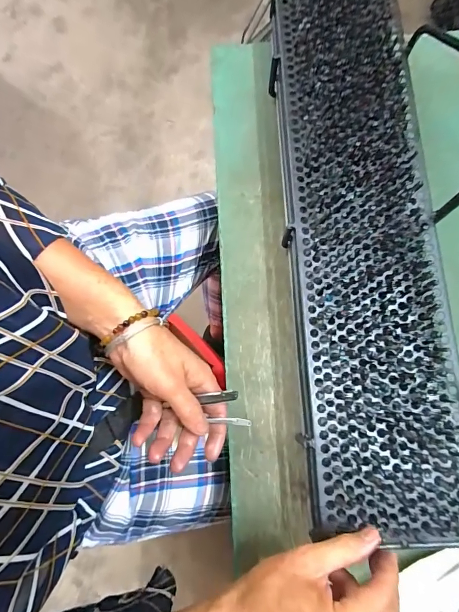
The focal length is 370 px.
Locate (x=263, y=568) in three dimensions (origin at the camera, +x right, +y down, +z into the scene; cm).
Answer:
(2.6, 19.7, 27.3)

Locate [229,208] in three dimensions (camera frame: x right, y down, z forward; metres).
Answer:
(0.000, -0.122, 0.462)

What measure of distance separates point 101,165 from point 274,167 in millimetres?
1005

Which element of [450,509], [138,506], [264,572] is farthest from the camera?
[138,506]

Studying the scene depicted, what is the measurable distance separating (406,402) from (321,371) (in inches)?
3.15

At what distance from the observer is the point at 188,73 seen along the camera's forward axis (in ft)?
4.214

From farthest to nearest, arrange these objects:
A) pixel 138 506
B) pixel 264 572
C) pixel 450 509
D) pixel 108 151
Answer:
pixel 108 151
pixel 138 506
pixel 450 509
pixel 264 572

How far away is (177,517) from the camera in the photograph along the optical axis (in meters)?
0.434

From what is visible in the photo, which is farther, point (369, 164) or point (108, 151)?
point (108, 151)

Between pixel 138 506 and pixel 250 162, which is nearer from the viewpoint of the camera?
pixel 138 506

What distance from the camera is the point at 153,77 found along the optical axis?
1.280m

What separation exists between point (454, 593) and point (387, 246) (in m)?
0.341

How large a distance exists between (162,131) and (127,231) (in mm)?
890

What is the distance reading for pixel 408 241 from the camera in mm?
369

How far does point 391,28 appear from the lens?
0.422 meters

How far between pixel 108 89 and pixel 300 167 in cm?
120.4

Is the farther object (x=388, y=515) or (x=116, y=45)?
(x=116, y=45)

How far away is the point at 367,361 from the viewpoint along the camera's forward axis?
34.6cm

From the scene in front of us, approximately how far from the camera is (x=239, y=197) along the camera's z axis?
467 mm

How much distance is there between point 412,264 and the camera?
364 mm

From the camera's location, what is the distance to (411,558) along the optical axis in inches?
13.79

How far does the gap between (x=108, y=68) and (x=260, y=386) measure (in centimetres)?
140.0

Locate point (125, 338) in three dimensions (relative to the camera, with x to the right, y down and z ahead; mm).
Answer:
(-84, 26, 297)
